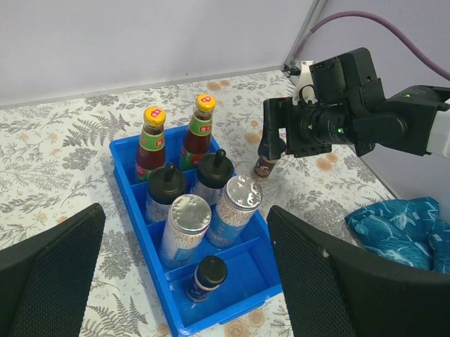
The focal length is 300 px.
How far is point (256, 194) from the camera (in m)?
0.45
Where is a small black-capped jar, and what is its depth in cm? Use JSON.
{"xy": [168, 182], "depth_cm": 47.8}
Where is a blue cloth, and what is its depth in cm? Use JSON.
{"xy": [399, 229], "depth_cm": 59.9}
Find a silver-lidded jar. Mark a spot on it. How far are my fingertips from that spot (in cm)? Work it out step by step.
Where the fingertips would meet: pixel (186, 209), depth ≈ 14.9 cm
Silver-lidded jar: pixel (188, 219), depth ≈ 40.2 cm
Forward = object depth − fingertip depth = 40.2 − 14.9 = 25.3 cm
Right of the fingertips ≈ -0.1 cm
Down from the fingertips ≈ 4.5 cm
Straight-line distance = √(forward² + right² + down²) = √(25.3² + (-0.1)² + 4.5²) = 25.7 cm
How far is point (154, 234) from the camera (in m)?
0.51
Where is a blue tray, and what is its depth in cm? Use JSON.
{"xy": [250, 286], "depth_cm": 51.6}
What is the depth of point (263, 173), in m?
0.64
